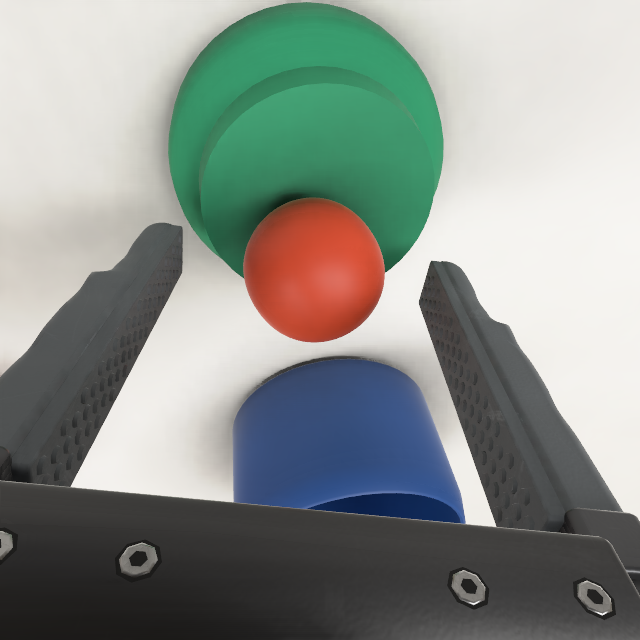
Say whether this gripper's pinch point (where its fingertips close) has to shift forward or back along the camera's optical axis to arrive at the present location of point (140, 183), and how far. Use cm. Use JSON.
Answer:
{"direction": "forward", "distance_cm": 2.5}

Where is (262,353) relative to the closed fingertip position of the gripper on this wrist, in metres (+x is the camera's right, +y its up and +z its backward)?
(-0.026, -0.036, -0.096)

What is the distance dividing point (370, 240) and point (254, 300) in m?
0.038

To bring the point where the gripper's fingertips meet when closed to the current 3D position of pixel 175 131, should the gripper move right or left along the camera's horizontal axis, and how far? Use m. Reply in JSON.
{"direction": "left", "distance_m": 0.042}

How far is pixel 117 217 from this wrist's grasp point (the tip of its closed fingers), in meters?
0.086

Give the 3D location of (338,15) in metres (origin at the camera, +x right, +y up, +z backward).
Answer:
(0.006, 0.093, -0.152)

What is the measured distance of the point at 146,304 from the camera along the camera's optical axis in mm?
125

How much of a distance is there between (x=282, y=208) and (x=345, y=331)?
1.60 inches

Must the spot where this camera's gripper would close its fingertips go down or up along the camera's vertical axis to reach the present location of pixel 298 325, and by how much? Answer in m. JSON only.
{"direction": "down", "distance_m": 0.020}

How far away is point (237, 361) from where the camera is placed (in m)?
0.265

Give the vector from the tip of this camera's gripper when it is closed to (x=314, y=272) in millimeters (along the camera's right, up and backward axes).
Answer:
(3, -5, 32)

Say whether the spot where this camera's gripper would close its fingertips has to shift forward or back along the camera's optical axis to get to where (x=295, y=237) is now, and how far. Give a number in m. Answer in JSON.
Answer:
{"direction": "back", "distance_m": 0.031}

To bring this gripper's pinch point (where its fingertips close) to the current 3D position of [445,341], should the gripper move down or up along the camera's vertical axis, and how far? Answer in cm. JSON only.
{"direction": "down", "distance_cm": 2.4}

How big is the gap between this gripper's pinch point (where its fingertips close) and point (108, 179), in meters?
0.086

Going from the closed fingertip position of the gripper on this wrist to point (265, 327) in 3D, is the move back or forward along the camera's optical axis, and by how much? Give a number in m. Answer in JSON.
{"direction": "forward", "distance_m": 0.084}

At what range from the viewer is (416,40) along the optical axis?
6.78 inches

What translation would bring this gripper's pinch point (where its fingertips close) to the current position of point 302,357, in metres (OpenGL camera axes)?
(-0.005, -0.038, -0.102)

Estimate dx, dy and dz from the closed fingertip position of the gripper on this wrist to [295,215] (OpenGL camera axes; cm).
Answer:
(-0.2, 1.1, 2.7)

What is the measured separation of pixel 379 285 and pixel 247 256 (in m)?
0.040

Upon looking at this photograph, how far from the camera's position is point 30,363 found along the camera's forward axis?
93 millimetres
